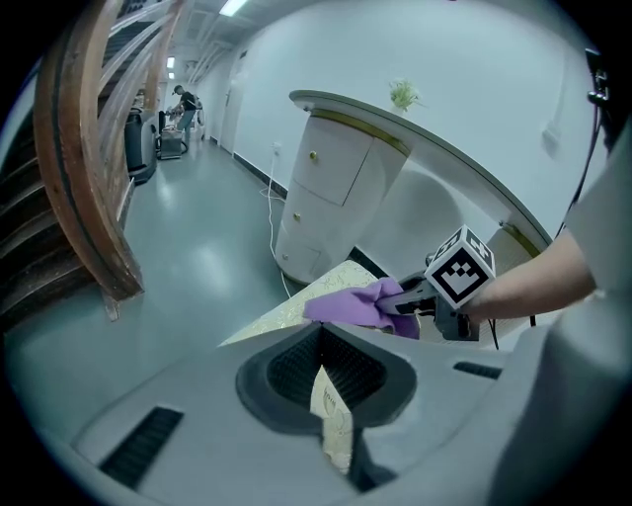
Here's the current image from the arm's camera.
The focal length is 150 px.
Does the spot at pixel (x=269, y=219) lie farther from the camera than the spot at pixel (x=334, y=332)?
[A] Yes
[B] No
[A]
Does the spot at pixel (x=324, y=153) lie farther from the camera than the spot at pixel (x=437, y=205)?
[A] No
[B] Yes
[A]
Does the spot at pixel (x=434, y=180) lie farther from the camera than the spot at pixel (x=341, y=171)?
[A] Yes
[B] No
[A]
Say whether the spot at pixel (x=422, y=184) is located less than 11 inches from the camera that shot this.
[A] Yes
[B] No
[B]
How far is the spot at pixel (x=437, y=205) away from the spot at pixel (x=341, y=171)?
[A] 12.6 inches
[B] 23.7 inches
[B]
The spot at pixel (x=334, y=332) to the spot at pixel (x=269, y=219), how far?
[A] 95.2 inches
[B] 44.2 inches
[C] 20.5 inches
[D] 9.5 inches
[B]
